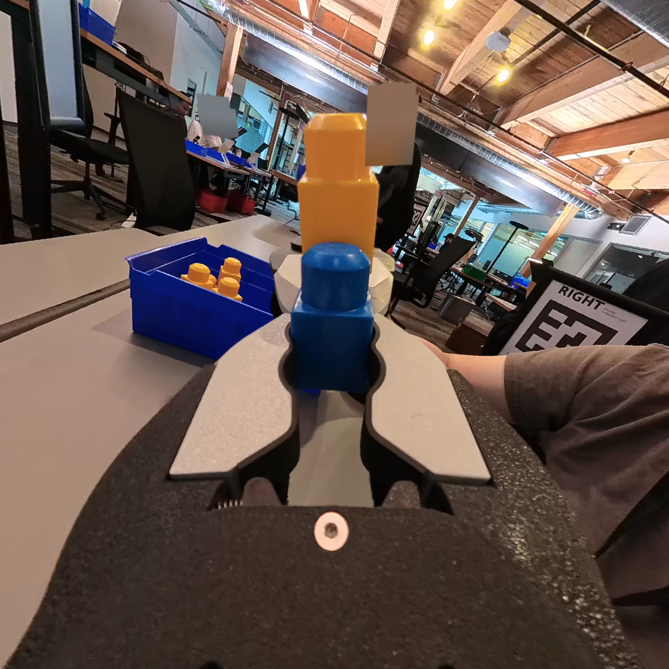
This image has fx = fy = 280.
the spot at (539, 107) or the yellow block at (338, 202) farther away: spot at (539, 107)
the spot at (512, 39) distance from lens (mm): 3359
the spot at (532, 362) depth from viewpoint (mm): 411
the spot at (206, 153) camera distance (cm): 358
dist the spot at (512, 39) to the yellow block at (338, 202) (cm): 521
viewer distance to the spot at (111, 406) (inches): 11
